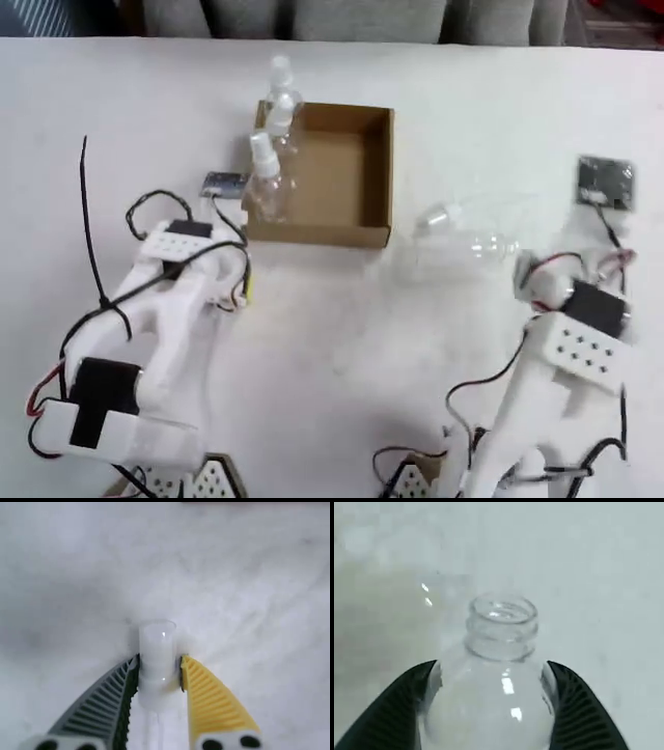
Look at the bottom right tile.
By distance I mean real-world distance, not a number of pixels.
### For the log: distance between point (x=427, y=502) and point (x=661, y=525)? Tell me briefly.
Straight-line distance, point (x=427, y=502) to point (x=661, y=525): 6.6 inches.

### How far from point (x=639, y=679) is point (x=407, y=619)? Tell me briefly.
Straight-line distance, point (x=407, y=619) to point (x=639, y=679): 6.3 inches.

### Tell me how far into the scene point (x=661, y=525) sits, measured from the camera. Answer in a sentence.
The estimated depth of point (x=661, y=525) from the camera is 9.9 inches.

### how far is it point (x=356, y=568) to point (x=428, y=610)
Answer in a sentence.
A straight line from point (x=356, y=568) to point (x=428, y=610) would be 2.2 inches long.

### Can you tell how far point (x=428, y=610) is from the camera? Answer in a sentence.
The camera is separated from point (x=428, y=610) by 9.0 inches.

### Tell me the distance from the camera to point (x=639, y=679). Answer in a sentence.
Looking through the camera, point (x=639, y=679) is about 9.1 inches away.

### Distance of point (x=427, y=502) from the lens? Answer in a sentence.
In camera coordinates, point (x=427, y=502) has a depth of 9.3 inches.

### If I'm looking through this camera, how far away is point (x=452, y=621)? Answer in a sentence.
Relative to the camera, point (x=452, y=621) sits at a depth of 9.0 inches.

